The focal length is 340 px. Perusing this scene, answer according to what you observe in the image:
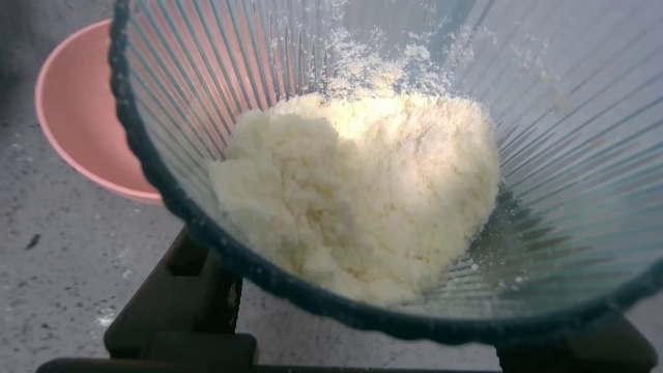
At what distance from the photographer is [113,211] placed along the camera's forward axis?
0.836 ft

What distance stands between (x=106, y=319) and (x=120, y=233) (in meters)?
0.061

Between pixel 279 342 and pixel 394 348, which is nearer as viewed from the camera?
pixel 279 342

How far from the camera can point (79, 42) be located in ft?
0.721

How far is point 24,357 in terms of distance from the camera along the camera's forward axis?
20.6 centimetres

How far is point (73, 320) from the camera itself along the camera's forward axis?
0.221 metres

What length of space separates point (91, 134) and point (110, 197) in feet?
0.168

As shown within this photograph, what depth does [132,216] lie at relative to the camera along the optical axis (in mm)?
259

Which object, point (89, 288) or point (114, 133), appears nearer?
point (89, 288)

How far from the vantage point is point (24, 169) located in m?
0.243

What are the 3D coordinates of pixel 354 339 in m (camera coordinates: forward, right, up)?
(0.288, 0.022, -0.128)

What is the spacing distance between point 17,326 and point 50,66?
6.45 inches

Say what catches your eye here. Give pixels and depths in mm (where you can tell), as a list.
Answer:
- pink bowl (79,118): 227 mm
- cup (560,135)

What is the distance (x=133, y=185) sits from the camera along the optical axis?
21.5 centimetres

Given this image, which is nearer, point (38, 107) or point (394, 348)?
point (38, 107)

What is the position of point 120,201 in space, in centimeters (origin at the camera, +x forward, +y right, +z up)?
(25.9, -16.2, -0.9)

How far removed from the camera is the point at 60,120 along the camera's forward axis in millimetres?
207
